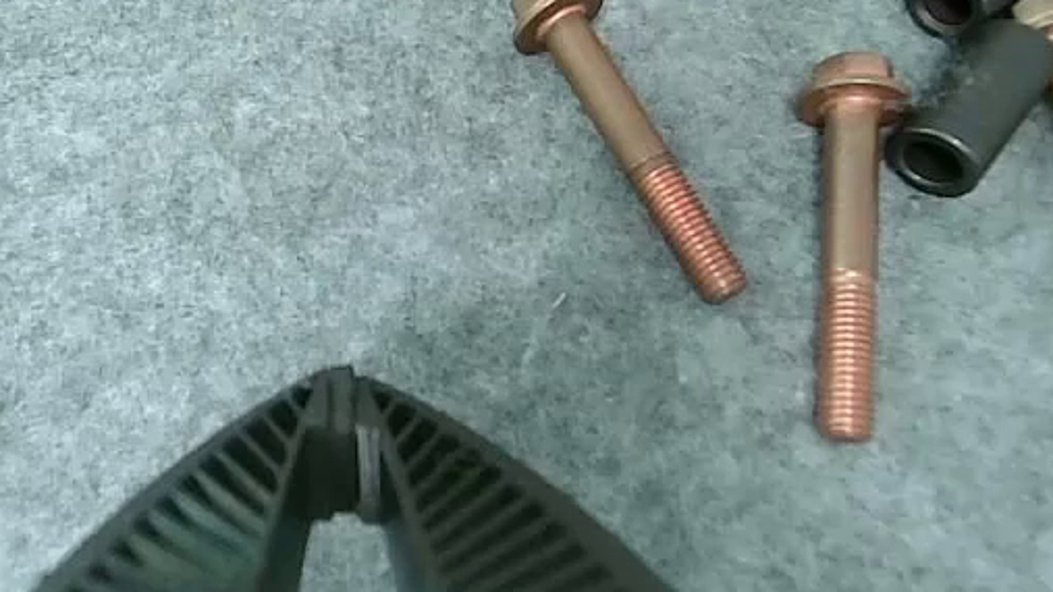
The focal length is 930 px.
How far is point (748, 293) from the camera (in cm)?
18.1
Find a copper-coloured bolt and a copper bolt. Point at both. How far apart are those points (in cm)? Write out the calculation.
Copper-coloured bolt: at (854, 94), depth ≈ 18.2 cm
Copper bolt: at (553, 5), depth ≈ 19.2 cm
Gap across the image ≈ 6.0 cm
Depth gap = 19.2 - 18.2 = 1.0 cm
Straight-line distance = sqrt(gap across the image^2 + depth gap^2) = sqrt(6.0^2 + 1.0^2) = 6.1 cm
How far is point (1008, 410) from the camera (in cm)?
17.2
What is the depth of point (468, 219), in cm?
18.8
